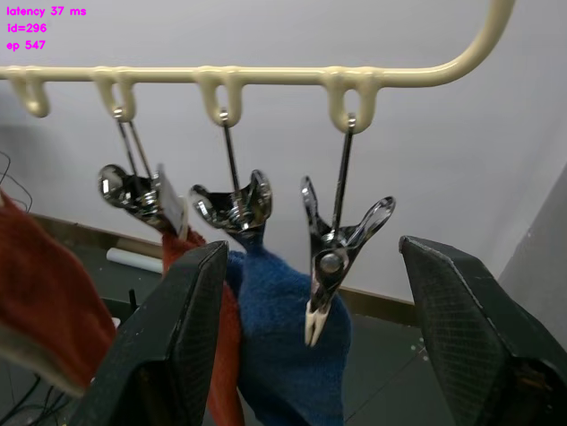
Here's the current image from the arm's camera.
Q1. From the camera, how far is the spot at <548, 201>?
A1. It's 72.0 cm away.

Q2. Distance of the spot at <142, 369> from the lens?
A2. That's 6.0 cm.

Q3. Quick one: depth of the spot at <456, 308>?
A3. Estimated at 7.5 cm.

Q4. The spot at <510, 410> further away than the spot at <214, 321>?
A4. no

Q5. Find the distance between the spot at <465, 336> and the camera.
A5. I'd estimate 7.1 cm.

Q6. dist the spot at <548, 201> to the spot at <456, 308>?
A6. Estimated: 82.9 cm.

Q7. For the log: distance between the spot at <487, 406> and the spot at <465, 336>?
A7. Somewhere around 1.3 cm.

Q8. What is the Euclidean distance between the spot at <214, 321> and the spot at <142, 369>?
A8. ~2.8 cm

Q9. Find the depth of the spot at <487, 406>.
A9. The depth is 6.5 cm.

